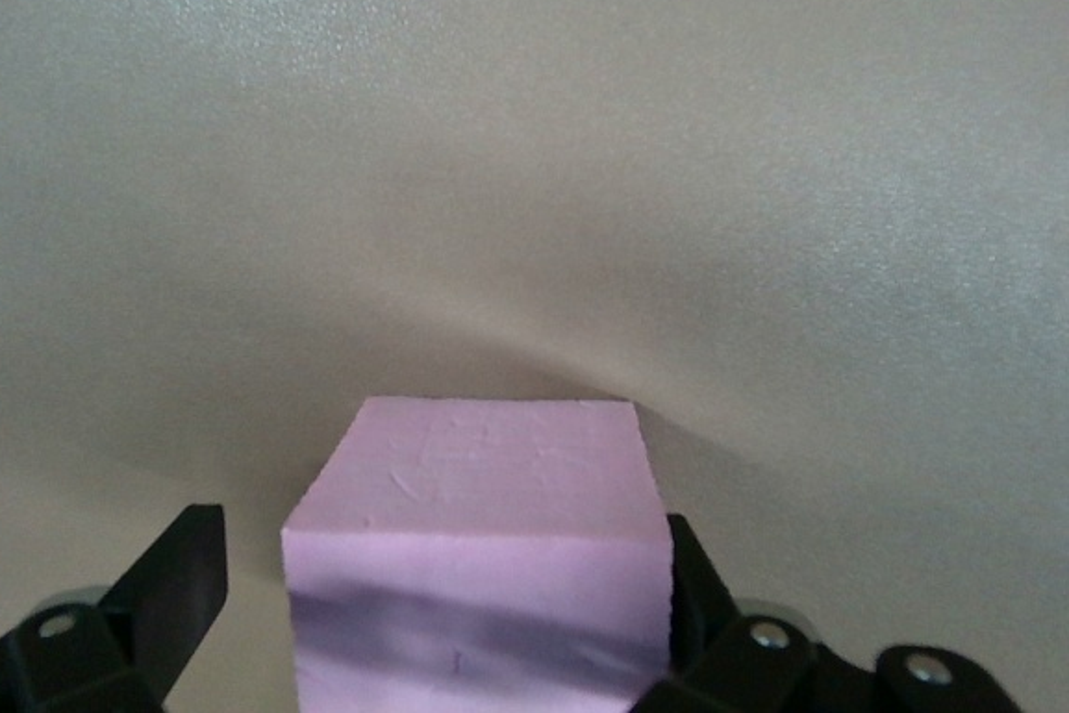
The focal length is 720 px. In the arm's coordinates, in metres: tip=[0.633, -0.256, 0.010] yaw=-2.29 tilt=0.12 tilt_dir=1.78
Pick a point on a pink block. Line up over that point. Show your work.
Pink block: pixel (478, 554)
Spot straight below the gripper: (436, 547)
Offset right in the image ≈ 0.014 m
Offset up in the image ≈ 0.027 m
Image right, in the arm's axes = (cos(yaw), sin(yaw)) = (cos(-2.29), sin(-2.29)) = (-0.659, -0.752)
Image up, in the arm's axes = (-sin(yaw), cos(yaw)) = (0.752, -0.659)
Move = offset right × image right + offset up × image up = 0.014 × (-0.659, -0.752) + 0.027 × (0.752, -0.659) = (0.011, -0.028) m
Goal = tip + move = (0.633, -0.256) + (0.011, -0.028) = (0.644, -0.284) m
Distance to move = √(0.011² + (-0.028)²) = 0.030 m
Lined up before the move (within 0.02 m)? 0.030 ≥ 0.02, so no
